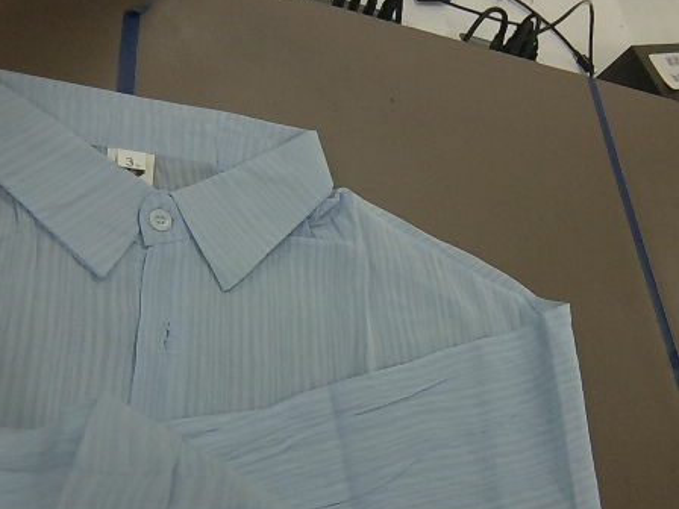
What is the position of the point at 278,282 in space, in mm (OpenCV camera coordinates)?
(-35, 16, 408)

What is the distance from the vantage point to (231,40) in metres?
0.475

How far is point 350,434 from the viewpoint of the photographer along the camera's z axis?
0.383 meters

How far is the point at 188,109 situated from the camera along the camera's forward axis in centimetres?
43.5

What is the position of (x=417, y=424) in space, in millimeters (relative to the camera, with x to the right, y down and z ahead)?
(45, 98, 403)

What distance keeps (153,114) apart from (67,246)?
0.334 ft

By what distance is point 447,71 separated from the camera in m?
0.555

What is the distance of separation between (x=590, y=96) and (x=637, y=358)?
0.814 feet

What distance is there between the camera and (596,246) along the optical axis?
0.537 meters

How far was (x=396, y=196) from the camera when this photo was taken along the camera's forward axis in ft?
1.558

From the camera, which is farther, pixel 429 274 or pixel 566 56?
pixel 566 56

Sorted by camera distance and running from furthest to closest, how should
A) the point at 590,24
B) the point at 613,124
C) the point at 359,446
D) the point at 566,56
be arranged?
the point at 590,24 → the point at 566,56 → the point at 613,124 → the point at 359,446

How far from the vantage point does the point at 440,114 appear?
529mm

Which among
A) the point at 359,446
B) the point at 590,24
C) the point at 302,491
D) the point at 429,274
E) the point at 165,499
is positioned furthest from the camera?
the point at 590,24

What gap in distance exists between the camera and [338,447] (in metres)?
0.377

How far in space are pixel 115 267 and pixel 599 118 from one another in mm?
439

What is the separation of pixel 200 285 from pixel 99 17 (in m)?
0.184

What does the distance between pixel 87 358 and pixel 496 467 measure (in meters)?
0.237

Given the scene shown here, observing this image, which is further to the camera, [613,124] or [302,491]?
[613,124]

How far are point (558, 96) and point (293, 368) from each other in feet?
1.191

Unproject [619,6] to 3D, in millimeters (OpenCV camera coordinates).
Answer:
(371, -329, 926)

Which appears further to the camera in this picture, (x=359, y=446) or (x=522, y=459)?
(x=522, y=459)

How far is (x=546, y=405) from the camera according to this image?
0.447m
